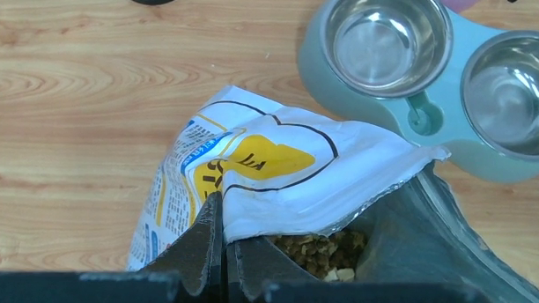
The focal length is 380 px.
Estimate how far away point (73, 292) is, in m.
0.034
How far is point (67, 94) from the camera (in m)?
0.449
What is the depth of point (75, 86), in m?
0.449
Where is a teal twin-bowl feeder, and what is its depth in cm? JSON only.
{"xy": [474, 88], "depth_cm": 41.1}
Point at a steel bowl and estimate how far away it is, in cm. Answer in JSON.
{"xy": [385, 31], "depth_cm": 42.3}
